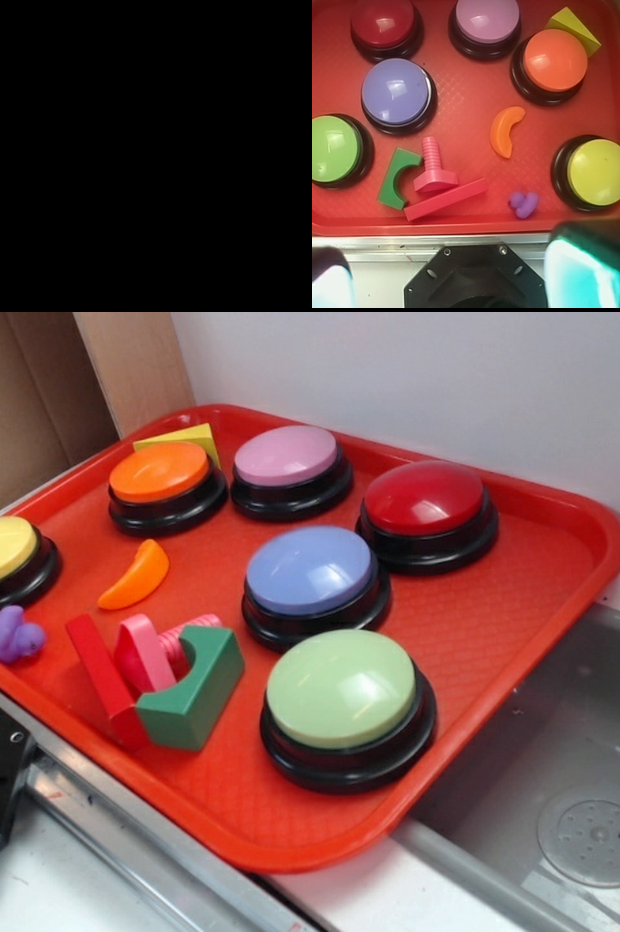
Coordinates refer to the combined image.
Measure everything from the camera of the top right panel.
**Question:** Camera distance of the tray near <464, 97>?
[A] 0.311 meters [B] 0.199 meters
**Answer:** A

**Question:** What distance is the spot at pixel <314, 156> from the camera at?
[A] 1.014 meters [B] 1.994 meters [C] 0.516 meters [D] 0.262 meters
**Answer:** D

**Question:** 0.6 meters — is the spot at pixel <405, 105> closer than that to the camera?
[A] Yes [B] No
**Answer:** A

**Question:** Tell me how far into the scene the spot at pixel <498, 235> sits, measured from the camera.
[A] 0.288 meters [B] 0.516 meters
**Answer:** A

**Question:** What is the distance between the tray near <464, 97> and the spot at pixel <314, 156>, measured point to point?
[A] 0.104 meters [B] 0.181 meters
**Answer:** B

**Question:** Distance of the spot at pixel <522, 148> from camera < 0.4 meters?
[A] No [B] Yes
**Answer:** B

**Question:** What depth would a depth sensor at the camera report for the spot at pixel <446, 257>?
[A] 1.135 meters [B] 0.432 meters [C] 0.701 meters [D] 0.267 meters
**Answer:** D

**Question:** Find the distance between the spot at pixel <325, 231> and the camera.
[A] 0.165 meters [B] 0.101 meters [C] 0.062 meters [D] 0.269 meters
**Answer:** D

